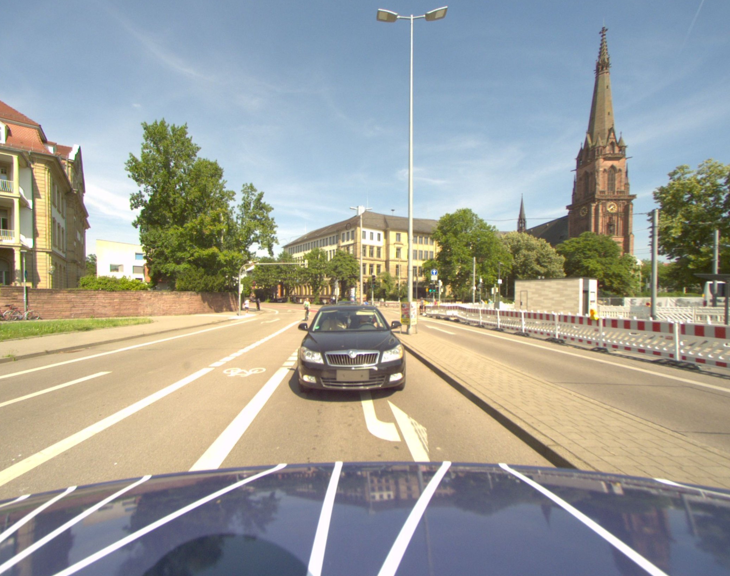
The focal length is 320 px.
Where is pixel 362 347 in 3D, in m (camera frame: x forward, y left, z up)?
(5.12, 0.07, -0.96)

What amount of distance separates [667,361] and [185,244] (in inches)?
1436

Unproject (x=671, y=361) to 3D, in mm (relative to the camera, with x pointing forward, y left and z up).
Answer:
(8447, -7497, -1839)

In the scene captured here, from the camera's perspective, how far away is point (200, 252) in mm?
31310

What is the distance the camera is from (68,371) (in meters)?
7.37

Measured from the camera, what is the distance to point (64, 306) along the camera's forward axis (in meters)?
21.2

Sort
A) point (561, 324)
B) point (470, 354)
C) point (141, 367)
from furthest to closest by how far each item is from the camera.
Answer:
point (561, 324), point (470, 354), point (141, 367)

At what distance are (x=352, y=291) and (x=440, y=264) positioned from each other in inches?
772

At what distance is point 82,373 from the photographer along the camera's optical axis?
7092 mm

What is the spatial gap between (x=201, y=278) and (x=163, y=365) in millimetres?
26309

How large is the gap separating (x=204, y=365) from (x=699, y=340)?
466 inches

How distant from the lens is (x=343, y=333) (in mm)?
6286

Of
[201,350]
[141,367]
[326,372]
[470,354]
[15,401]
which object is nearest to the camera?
[326,372]

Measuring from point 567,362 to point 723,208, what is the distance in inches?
2274

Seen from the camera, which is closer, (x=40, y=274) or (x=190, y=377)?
(x=190, y=377)

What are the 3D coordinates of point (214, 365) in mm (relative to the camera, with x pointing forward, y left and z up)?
(8004, 3978, -2037)

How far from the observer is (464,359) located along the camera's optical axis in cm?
798

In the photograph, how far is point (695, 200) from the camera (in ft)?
154

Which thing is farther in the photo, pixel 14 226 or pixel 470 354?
pixel 14 226

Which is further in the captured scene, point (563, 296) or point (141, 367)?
point (563, 296)

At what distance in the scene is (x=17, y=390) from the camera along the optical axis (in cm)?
568

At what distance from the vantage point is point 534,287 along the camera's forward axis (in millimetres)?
21395

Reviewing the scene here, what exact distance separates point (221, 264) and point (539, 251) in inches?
2569
